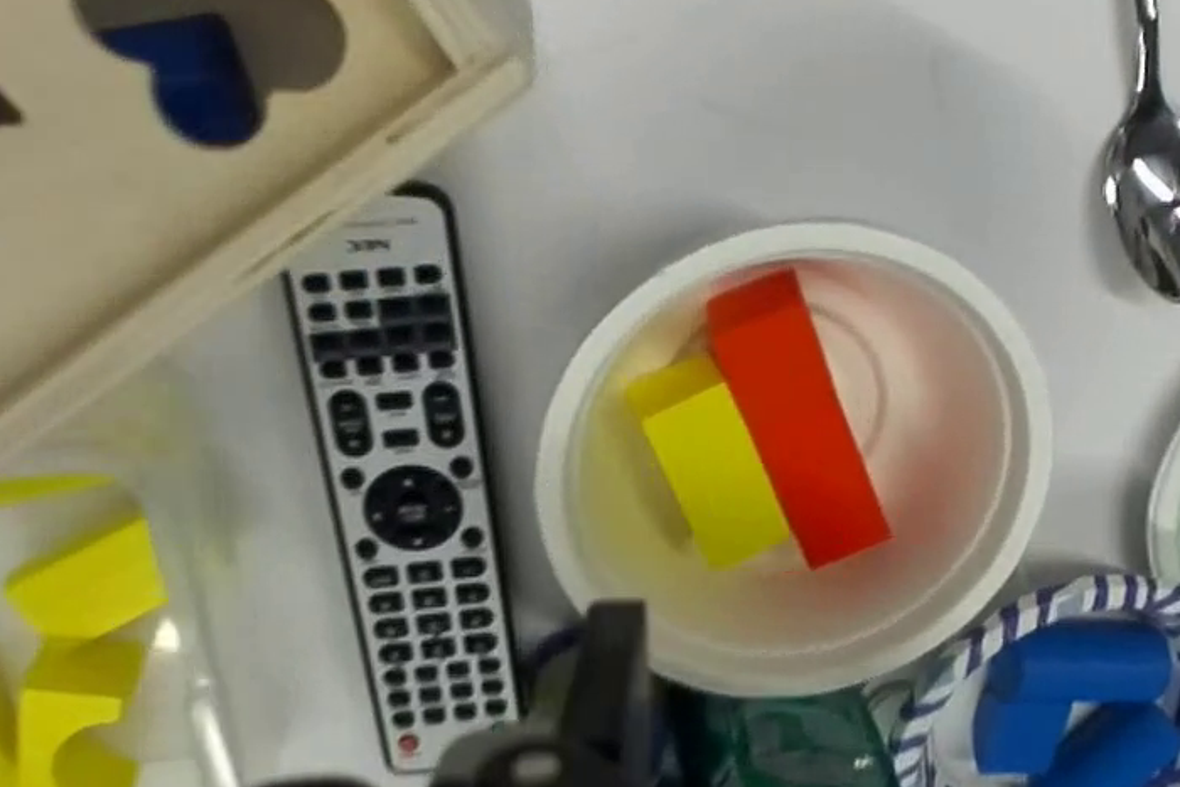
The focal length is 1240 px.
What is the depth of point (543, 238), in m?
0.380
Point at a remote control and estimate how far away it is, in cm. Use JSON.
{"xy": [415, 504], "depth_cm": 38.8}
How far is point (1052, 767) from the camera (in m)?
0.494
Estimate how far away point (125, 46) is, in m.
0.222
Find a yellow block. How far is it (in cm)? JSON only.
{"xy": [717, 477], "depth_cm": 38.3}
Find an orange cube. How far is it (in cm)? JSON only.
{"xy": [796, 422], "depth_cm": 37.9}
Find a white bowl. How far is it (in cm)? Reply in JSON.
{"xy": [954, 489], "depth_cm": 39.9}
